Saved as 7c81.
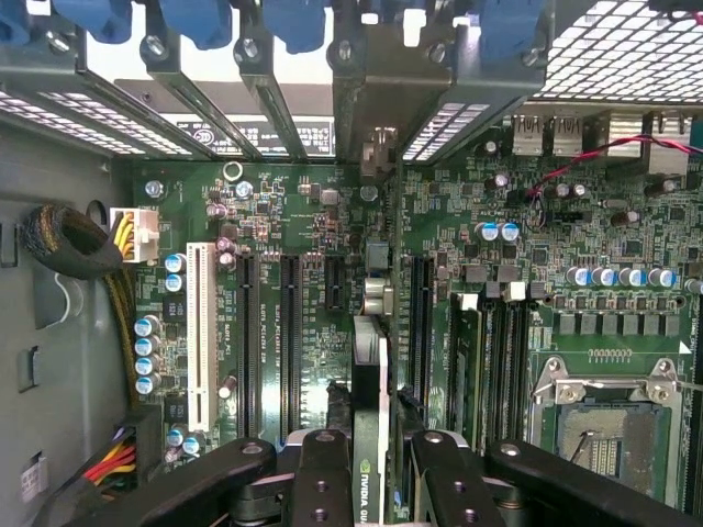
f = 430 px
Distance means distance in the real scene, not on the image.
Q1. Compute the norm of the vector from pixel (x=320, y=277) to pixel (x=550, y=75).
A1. Best guess: 0.124 m.

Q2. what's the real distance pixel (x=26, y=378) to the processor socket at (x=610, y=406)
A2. ~0.250 m

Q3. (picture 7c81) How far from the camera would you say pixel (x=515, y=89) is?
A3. The depth is 0.097 m.

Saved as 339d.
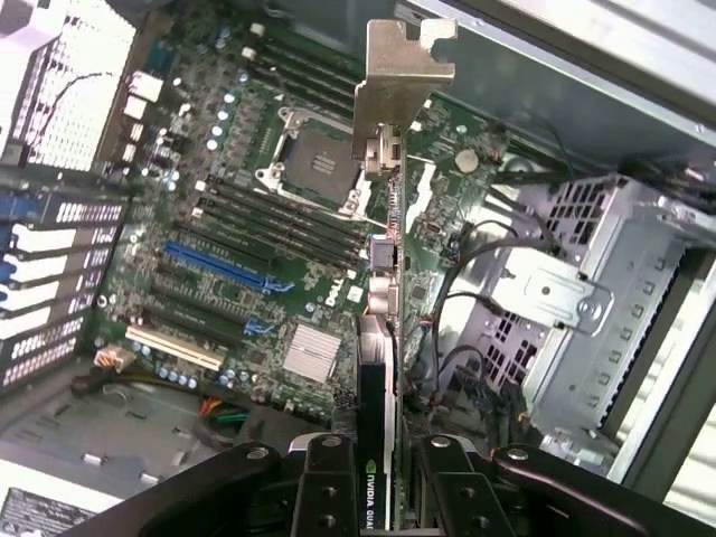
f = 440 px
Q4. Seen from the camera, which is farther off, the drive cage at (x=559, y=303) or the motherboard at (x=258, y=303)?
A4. The motherboard, I'd say.

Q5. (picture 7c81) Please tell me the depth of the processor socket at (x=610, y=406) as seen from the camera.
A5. The depth is 0.212 m.

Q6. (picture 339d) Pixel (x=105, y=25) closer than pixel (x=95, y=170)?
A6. Yes.

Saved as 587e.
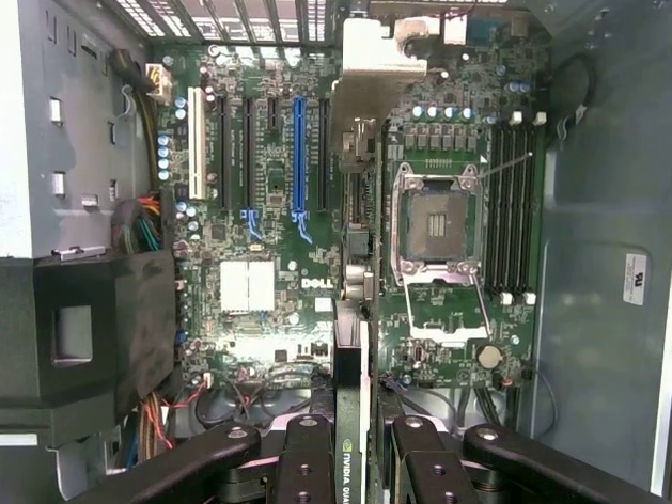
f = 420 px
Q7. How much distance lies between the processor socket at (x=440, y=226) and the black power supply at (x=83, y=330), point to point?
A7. My estimate is 0.268 m.

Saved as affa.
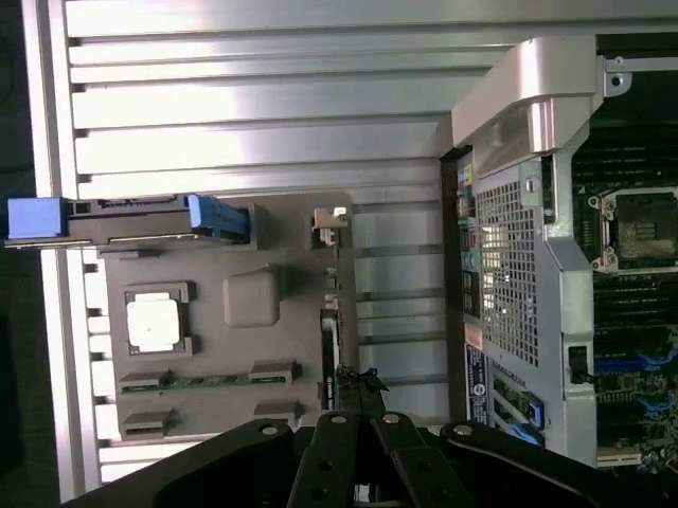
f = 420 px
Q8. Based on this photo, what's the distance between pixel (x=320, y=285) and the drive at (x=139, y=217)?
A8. Close to 0.183 m.

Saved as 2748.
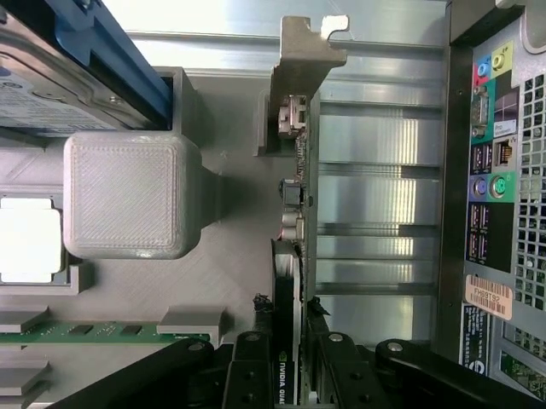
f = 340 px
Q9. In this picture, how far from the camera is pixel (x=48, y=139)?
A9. It's roughly 0.204 m from the lens.

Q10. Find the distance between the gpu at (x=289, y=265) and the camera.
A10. That's 0.138 m.

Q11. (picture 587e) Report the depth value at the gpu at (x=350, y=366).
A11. 0.132 m.

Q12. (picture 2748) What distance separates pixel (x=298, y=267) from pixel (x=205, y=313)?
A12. They're about 0.100 m apart.

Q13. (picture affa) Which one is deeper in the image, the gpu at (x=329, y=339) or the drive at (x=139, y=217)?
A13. The gpu is the more distant one.

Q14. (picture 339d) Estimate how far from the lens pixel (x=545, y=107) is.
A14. About 0.306 m from the camera.

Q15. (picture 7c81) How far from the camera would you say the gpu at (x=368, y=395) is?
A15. Looks like 0.132 m.

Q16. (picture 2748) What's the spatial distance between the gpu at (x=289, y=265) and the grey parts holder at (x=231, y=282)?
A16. Straight line: 0.088 m.

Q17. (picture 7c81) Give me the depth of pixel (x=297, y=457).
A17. Its depth is about 0.104 m.

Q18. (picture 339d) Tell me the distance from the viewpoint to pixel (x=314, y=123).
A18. Estimated at 0.375 m.

